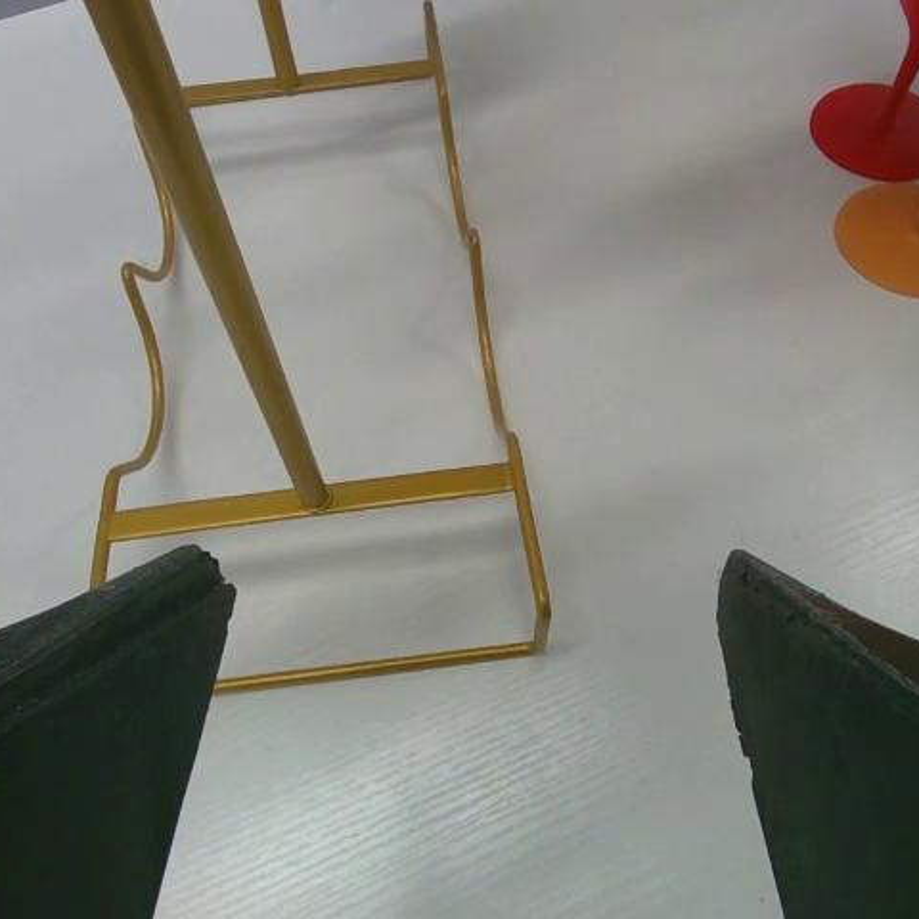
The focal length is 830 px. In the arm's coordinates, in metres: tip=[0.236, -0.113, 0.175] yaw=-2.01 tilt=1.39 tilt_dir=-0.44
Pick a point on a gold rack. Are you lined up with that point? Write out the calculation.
Gold rack: pixel (163, 100)
Where the gripper would land, going straight down: (498, 743)
Error right in the image ≈ -0.055 m
Error up in the image ≈ 0.074 m
Image right, in the arm's axes = (cos(yaw), sin(yaw)) = (cos(-2.01), sin(-2.01)) = (-0.425, -0.905)
Image up, in the arm's axes = (-sin(yaw), cos(yaw)) = (0.905, -0.425)
Move = error right * image right + error up * image up = -0.055 * (-0.425, -0.905) + 0.074 * (0.905, -0.425) = (0.090, 0.018) m
Target = tip + move = (0.236, -0.113) + (0.090, 0.018) = (0.326, -0.095) m
Distance to move = sqrt(0.090^2 + 0.018^2) = 0.092 m
Lined up (within 0.02 m)? 0.092 >= 0.02, so no
